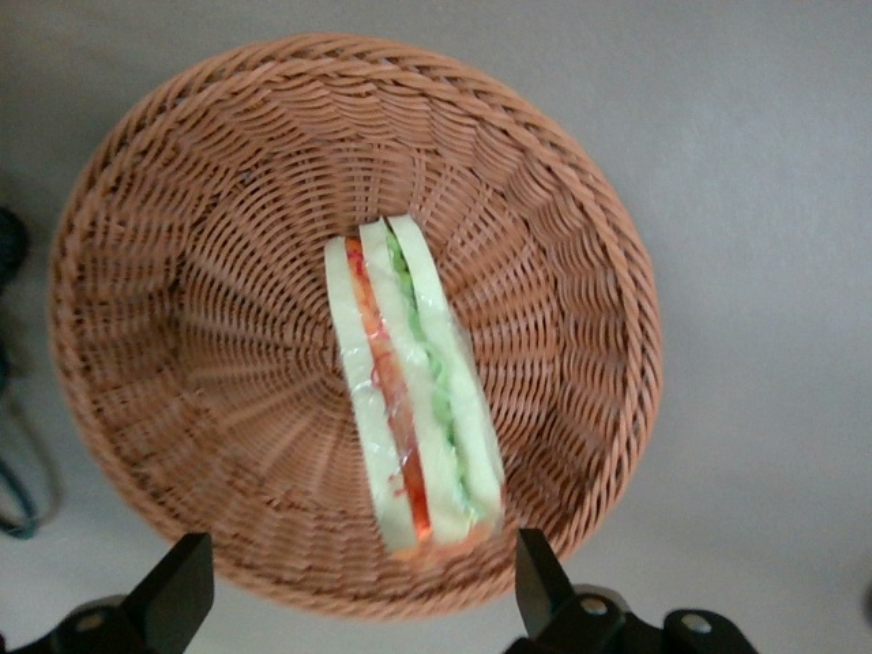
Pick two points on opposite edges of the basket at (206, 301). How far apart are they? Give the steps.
True span ≈ 28.5 cm
Opposite edges: (96, 155), (618, 496)
Span in pixels = √((618 - 96)² + (496 - 155)²) = 624 px
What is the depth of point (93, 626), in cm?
9.9
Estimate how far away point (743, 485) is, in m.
0.31
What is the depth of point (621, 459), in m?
0.25
